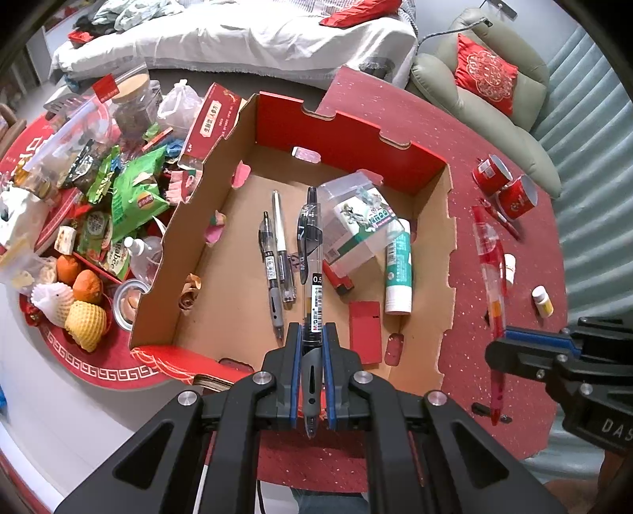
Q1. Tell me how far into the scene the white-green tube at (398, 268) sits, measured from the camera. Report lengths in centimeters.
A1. Somewhere near 25 centimeters.

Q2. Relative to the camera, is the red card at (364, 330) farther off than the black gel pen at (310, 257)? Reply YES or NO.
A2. YES

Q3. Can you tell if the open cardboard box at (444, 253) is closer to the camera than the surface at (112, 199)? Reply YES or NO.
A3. YES

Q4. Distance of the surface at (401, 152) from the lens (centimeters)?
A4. Maybe 25 centimeters.

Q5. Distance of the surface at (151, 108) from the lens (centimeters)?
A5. The camera is 38 centimeters from the surface at (151, 108).

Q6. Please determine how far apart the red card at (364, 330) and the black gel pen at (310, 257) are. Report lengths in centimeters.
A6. My estimate is 15 centimeters.

